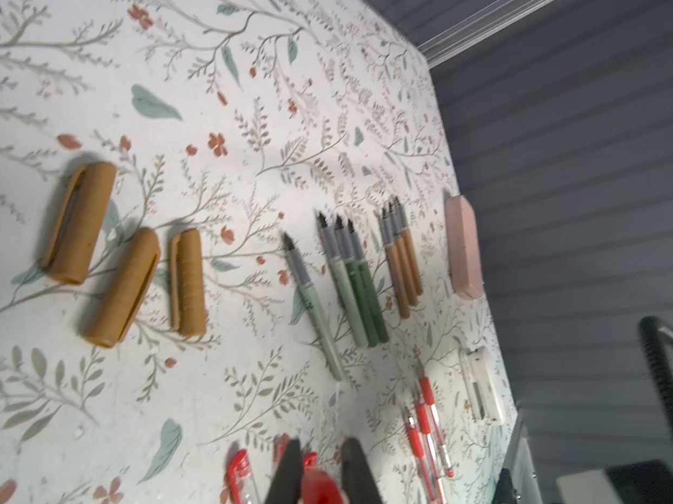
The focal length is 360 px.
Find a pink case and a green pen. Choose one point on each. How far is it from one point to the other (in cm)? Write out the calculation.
Pink case: at (461, 227), depth ≈ 59.5 cm
Green pen: at (307, 289), depth ≈ 27.9 cm
Gap in the image plane ≈ 25.2 cm
Depth gap = 59.5 − 27.9 = 31.6 cm
Straight-line distance = √(gap in the image plane² + depth gap²) = √(25.2² + 31.6²) = 40.4 cm
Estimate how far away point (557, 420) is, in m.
0.727
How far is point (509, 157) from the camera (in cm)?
72.3
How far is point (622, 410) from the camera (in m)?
0.665
